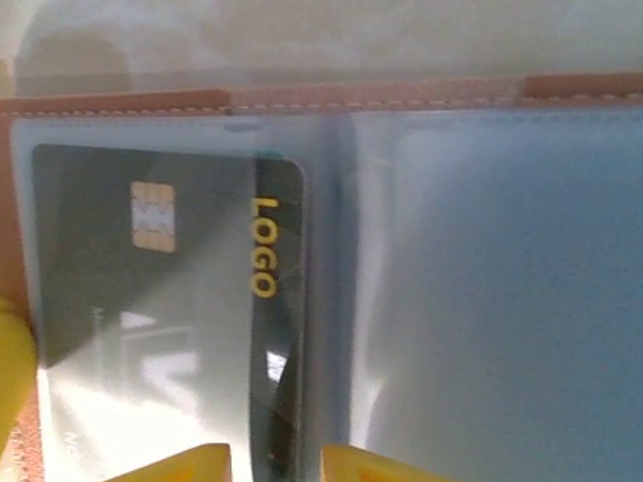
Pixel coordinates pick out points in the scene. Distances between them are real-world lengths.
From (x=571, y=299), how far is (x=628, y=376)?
1.3cm

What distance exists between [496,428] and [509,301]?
20mm

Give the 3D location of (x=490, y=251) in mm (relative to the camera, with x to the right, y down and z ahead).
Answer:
(24, 1, 91)

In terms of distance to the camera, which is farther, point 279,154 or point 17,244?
point 17,244

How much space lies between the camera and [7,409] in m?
0.111

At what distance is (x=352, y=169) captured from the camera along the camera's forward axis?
0.096 metres

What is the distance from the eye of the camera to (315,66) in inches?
3.75

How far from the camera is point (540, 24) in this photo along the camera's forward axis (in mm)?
83

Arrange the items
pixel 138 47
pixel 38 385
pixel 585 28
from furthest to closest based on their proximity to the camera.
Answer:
1. pixel 38 385
2. pixel 138 47
3. pixel 585 28

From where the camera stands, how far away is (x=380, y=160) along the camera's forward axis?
94 mm

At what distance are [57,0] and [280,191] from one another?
0.058 metres

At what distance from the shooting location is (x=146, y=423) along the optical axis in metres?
0.116

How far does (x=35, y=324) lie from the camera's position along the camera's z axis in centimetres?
12.3

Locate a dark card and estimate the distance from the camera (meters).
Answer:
(166, 285), 0.109 meters

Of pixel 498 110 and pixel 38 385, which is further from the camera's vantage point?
pixel 38 385

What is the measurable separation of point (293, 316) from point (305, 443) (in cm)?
2.2

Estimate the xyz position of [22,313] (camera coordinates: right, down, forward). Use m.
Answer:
(-0.063, 0.015, 0.124)

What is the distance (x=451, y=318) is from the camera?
0.310ft
